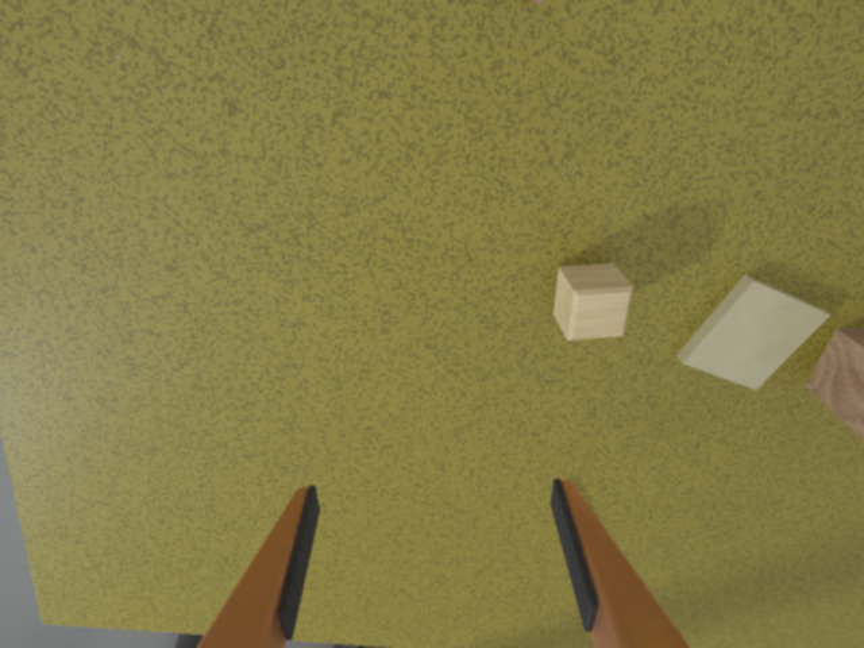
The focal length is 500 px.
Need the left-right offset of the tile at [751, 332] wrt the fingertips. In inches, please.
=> 5.5 right
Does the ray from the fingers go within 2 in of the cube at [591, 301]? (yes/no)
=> no
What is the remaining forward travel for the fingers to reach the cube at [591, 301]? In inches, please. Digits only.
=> 2.9
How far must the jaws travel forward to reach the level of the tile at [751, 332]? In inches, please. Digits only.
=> 3.8
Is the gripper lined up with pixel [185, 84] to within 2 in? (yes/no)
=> no
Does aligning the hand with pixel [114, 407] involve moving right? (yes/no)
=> no
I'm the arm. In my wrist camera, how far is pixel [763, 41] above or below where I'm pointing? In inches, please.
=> 3.9 up
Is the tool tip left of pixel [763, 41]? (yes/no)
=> yes
